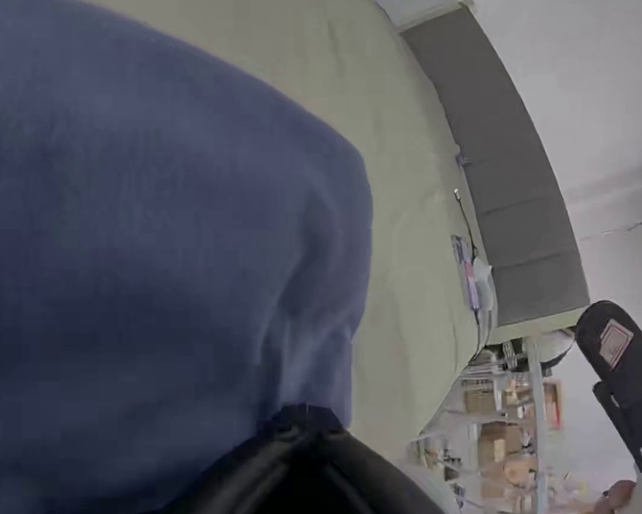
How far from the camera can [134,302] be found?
87 millimetres

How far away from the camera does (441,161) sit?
687 mm

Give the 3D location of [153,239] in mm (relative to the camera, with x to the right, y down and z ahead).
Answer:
(-49, -5, 92)

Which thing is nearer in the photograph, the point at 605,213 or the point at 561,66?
the point at 561,66

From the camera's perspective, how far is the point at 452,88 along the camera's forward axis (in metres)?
0.969

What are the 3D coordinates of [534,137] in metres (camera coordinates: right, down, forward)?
(0.642, -0.361, 0.850)

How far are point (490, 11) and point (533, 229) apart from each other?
99.5 centimetres

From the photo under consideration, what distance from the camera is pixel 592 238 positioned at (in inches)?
146.31

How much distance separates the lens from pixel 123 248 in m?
0.085

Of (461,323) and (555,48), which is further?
(555,48)

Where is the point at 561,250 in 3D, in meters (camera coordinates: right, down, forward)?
(0.676, -0.025, 0.800)

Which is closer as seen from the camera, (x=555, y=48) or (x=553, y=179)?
(x=553, y=179)

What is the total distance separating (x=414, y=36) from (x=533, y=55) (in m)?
0.819

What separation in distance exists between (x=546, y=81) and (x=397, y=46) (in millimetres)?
1384

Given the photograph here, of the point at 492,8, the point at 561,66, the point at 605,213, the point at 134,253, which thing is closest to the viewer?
the point at 134,253

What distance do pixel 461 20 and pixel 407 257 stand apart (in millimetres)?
1169

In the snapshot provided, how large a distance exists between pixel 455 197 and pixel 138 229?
75.2 centimetres

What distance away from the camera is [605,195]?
141.95 inches

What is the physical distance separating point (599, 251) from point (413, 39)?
4.356 m

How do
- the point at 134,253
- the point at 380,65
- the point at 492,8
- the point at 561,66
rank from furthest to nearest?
the point at 561,66
the point at 492,8
the point at 380,65
the point at 134,253

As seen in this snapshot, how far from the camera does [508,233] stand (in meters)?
0.867

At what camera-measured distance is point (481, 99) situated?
0.925 metres

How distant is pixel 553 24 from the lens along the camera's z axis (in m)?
1.106
